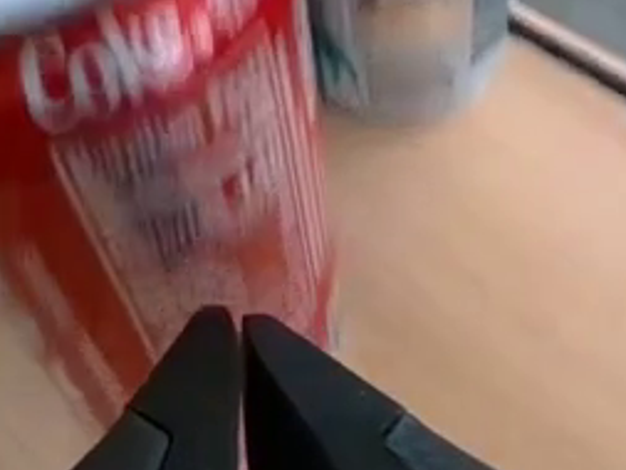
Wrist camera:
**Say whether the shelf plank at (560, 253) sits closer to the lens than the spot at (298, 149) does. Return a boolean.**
false

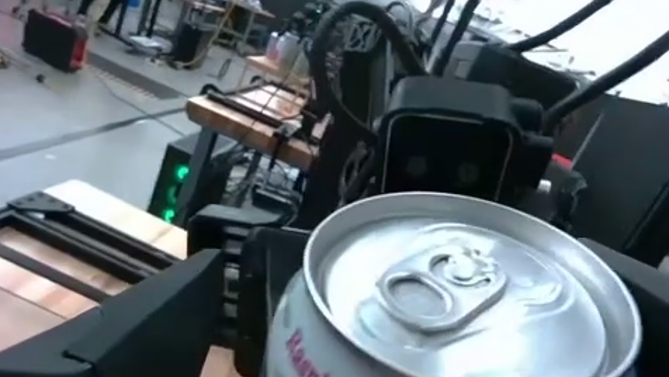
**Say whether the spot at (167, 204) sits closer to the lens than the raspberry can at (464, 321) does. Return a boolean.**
false

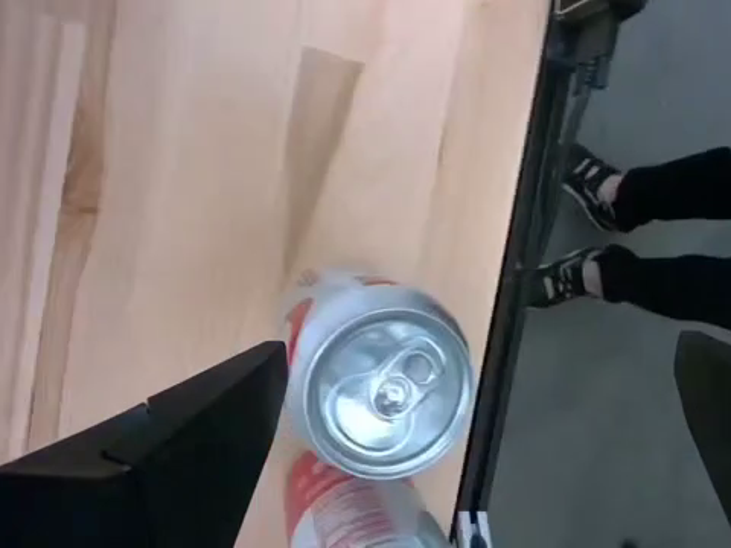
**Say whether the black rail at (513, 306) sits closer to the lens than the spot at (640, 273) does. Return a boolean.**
true

